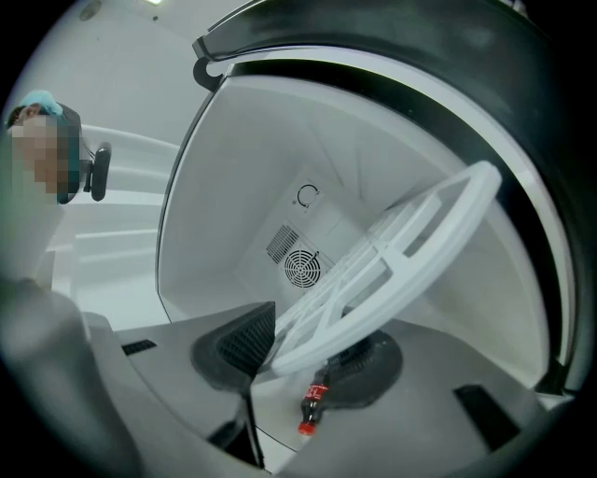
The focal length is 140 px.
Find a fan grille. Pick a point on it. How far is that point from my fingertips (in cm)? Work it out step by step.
Where the fingertips would meet: at (291, 300), depth ≈ 10.7 cm
Fan grille: at (301, 266), depth ≈ 28.3 cm
Forward = object depth - fingertip depth = 28.3 - 10.7 = 17.6 cm
Right of the fingertips ≈ 1.1 cm
Down from the fingertips ≈ 1.2 cm
Straight-line distance = √(forward² + right² + down²) = √(17.6² + 1.1² + 1.2²) = 17.7 cm
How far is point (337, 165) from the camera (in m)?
0.142
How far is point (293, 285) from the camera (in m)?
0.299
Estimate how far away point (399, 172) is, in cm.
6.7
